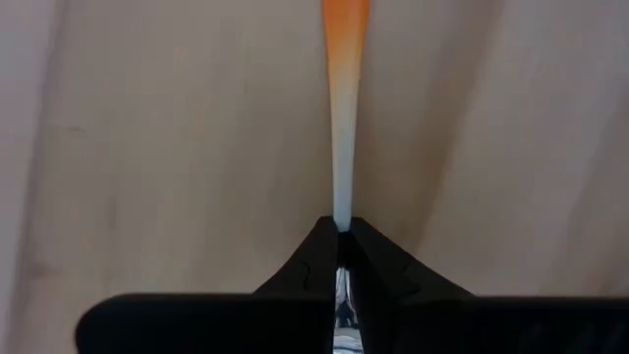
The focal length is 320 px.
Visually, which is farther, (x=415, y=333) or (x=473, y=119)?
(x=473, y=119)

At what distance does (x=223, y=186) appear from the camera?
0.111m

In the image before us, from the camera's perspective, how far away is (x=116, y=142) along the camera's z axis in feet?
0.360

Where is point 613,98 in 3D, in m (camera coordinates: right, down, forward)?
(0.097, -0.027, 0.103)

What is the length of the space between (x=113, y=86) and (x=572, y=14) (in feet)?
0.496

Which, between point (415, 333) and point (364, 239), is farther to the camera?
point (364, 239)

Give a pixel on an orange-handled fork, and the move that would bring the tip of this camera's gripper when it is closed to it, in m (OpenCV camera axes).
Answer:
(341, 117), offset (-0.002, -0.040, -0.006)

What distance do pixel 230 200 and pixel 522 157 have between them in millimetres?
100

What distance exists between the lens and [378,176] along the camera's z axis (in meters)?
0.109

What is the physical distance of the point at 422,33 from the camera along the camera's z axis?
0.102m

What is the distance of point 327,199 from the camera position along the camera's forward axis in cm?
11.0

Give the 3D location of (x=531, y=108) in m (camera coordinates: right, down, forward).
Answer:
(0.071, -0.024, 0.104)

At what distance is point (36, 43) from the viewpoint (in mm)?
106

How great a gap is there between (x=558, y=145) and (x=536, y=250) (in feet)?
0.121

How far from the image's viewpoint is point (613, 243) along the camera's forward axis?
109 mm

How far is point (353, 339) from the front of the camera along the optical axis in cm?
10.7

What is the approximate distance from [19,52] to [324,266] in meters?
0.125
